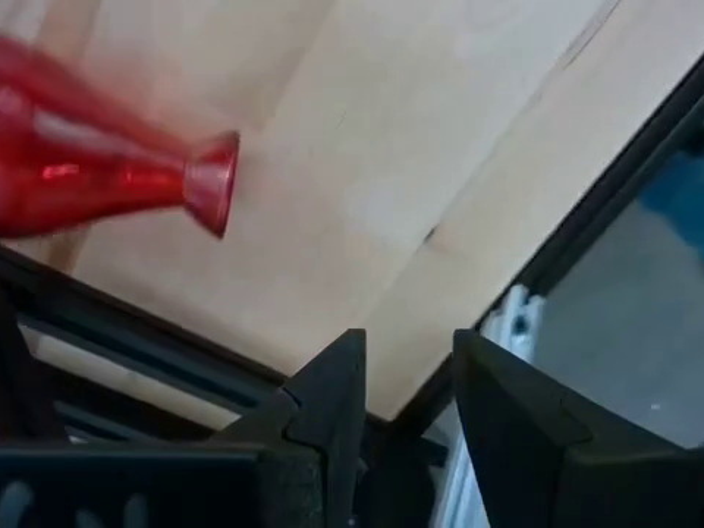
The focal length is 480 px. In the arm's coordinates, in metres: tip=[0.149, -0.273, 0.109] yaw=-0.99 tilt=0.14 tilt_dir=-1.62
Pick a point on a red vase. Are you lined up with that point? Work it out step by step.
Red vase: at (33, 160)
Where the gripper would land: (365, 199)
Gap right in the picture ≈ -0.119 m
Gap up in the picture ≈ 0.030 m
Picture right, in the arm's axes = (cos(yaw), sin(yaw)) = (cos(-0.99), sin(-0.99)) = (0.549, -0.836)
Picture up, in the arm's axes = (-sin(yaw), cos(yaw)) = (0.836, 0.549)
Move = gap right × picture right + gap up × picture up = -0.119 × (0.549, -0.836) + 0.030 × (0.836, 0.549) = (-0.040, 0.116) m
Goal = tip + move = (0.149, -0.273) + (-0.040, 0.116) = (0.109, -0.157) m
Length of the move = √((-0.040)² + 0.116²) = 0.123 m
Lined up (within 0.02 m)? 0.123 ≥ 0.02, so no
